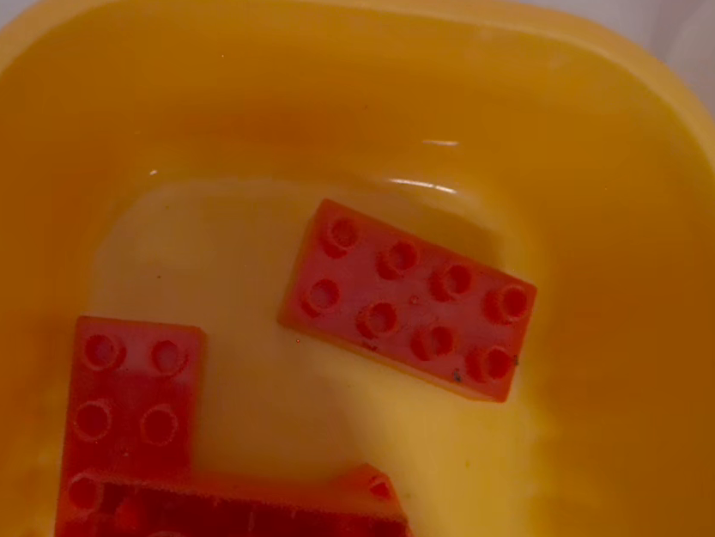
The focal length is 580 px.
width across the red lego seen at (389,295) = 3.1 cm
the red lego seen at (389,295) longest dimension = 6.3 cm
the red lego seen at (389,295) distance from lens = 15.2 cm
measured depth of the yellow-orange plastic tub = 15.3 cm
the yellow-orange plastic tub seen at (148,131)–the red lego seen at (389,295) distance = 7.6 cm
